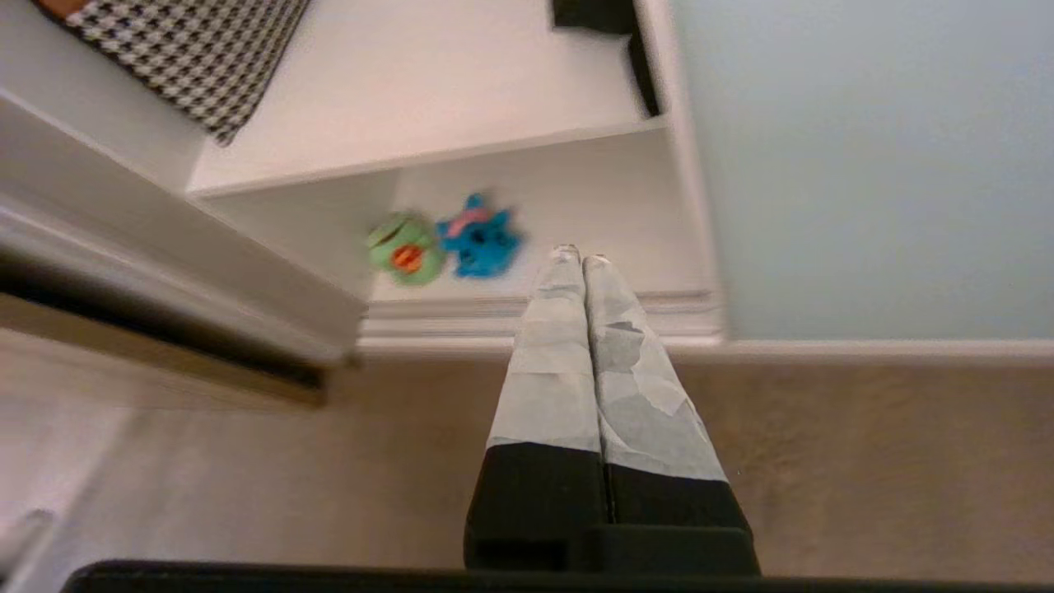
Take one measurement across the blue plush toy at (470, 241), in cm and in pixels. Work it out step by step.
True size: about 12.3 cm
Opposite edges: (449, 251), (506, 225)
Size in pixels = sqrt((506 - 449)^2 + (251 - 225)^2) = 63 px
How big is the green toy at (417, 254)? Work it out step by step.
True size: about 17.1 cm
Opposite edges: (377, 227), (441, 270)
Size in pixels = sqrt((441 - 377)^2 + (270 - 227)^2) = 77 px
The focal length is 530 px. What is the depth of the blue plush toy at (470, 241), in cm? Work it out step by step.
Distance = focal length * true size / size in pixels = 530 * 12.3 / 63 = 103.5 cm
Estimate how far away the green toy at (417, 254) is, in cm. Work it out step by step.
Distance = focal length * true size / size in pixels = 530 * 17.1 / 77 = 117.7 cm
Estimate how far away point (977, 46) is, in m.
0.33
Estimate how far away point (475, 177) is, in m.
1.20
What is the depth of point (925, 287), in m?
0.62
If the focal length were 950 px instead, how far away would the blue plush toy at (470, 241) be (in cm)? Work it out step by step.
Distance = focal length * true size / size in pixels = 950 * 12.3 / 63 = 185.5 cm
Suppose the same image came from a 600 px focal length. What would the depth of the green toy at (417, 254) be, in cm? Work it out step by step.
Distance = focal length * true size / size in pixels = 600 * 17.1 / 77 = 133.2 cm
